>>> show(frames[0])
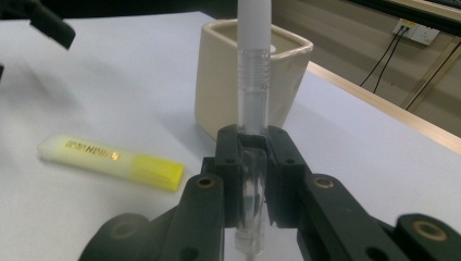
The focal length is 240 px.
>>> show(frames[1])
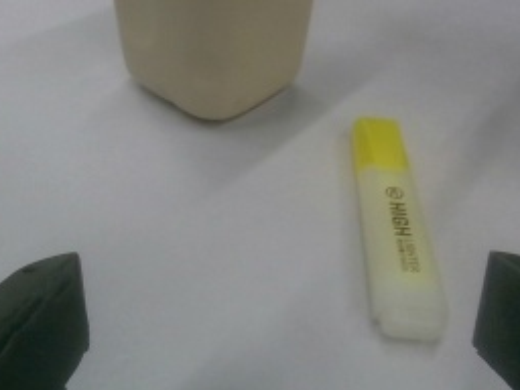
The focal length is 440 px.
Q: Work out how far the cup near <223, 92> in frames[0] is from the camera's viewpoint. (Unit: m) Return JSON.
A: {"estimate_m": 0.203}
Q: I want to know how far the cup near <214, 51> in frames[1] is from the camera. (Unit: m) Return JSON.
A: {"estimate_m": 0.194}
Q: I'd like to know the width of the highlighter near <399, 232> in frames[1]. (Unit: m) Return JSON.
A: {"estimate_m": 0.023}
